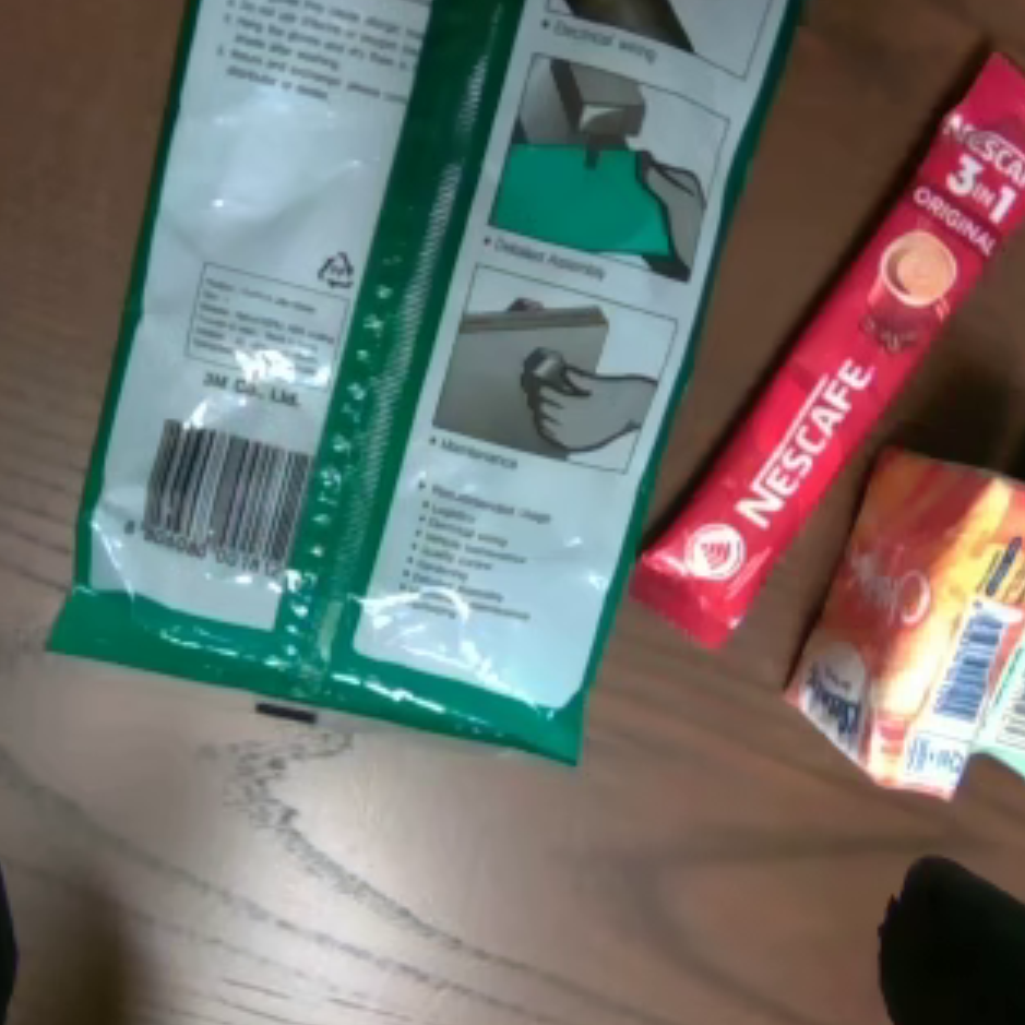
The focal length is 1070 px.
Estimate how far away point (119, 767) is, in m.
0.29
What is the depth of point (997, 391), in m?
0.28
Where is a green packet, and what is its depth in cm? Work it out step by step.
Pixel: (466, 122)
Opposite edges: (143, 238), (687, 355)
Size in the image = sqrt((687 - 143)^2 + (355 - 238)^2) = 556 px
True size ≈ 13.0 cm
Distance = focal length * true size / size in the image = 1070 * 13.0 / 556 = 25.0 cm
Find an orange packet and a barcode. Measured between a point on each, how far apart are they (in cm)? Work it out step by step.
Orange packet: at (961, 538), depth ≈ 23.2 cm
Barcode: at (224, 476), depth ≈ 25.5 cm
Gap across the image ≈ 16.6 cm
Depth gap = 25.5 - 23.2 = 2.3 cm
Straight-line distance = sqrt(gap across the image^2 + depth gap^2) = sqrt(16.6^2 + 2.3^2) = 16.8 cm
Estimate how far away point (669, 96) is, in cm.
23.7
